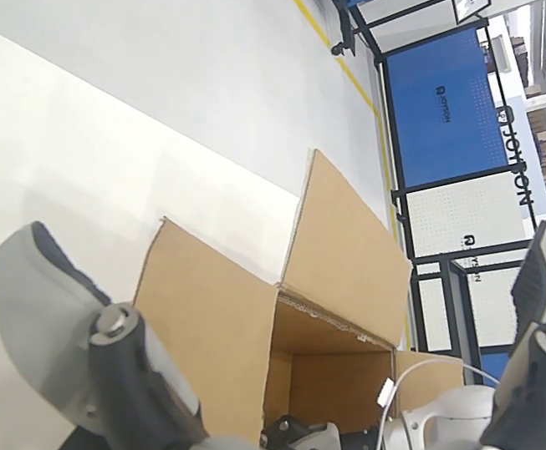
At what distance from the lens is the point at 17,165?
322mm

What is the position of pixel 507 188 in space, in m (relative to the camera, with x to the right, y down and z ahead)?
(1.808, -0.282, 2.851)

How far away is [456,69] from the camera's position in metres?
3.281

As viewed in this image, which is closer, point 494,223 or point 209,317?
point 209,317

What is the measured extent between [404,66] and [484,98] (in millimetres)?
855

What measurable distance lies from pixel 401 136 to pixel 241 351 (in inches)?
138.63

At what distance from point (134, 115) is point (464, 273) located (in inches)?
47.67

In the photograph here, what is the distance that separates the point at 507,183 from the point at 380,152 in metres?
1.062

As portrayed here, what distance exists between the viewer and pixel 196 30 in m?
1.568

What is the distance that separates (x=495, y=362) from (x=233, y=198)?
288.8 cm

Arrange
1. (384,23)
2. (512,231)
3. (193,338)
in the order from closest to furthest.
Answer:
(193,338) < (512,231) < (384,23)

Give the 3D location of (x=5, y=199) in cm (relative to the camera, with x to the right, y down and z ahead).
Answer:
(-19.0, -1.9, 31.3)

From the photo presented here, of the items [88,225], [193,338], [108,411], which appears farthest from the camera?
[88,225]

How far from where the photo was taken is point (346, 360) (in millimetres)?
504

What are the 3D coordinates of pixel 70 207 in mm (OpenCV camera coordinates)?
(-163, -15, 352)

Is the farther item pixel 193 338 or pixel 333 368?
pixel 333 368

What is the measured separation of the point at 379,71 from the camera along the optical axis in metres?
3.713

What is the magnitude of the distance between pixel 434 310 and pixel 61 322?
10.646 feet

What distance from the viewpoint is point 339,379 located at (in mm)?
501

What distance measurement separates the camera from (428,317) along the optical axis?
3008mm

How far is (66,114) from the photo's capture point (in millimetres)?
362

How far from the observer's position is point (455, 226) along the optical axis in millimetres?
3016

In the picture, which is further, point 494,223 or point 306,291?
point 494,223
